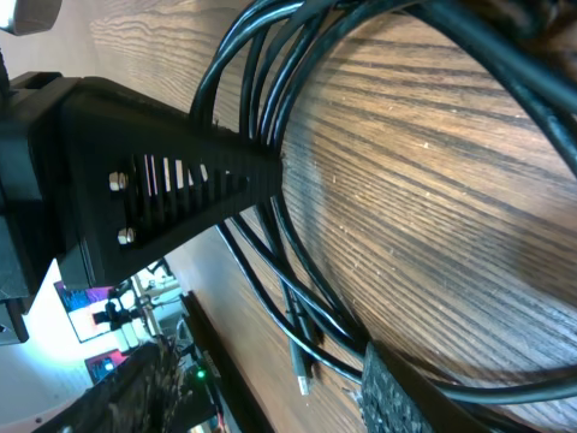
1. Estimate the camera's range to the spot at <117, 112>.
11.8 centimeters
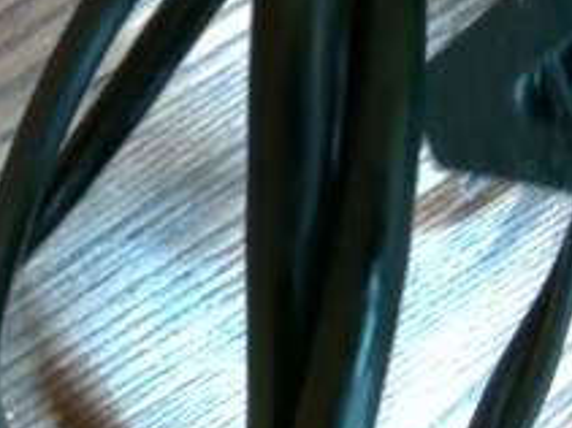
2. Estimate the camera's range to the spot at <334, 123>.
6.4 centimeters
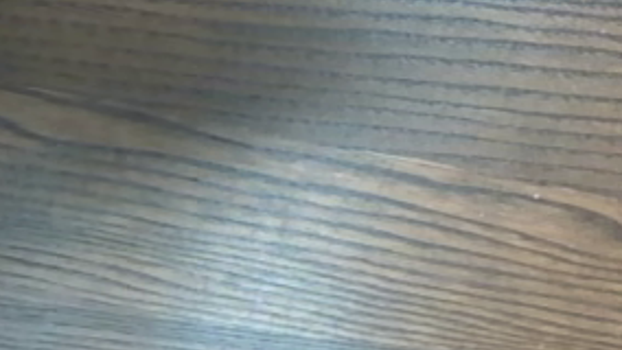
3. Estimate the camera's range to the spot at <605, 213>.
24.5 centimeters
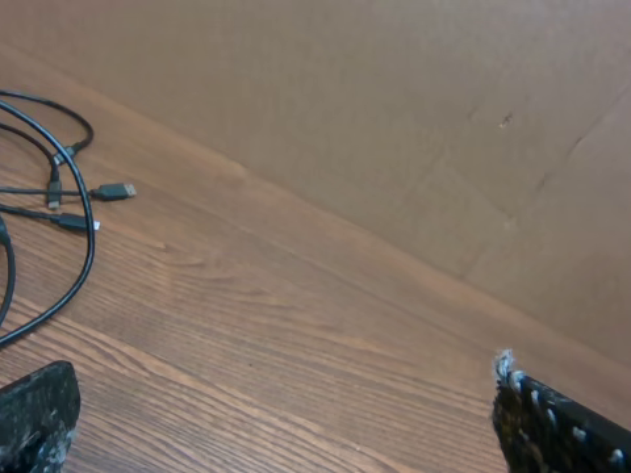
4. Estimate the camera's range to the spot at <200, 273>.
37.7 centimeters
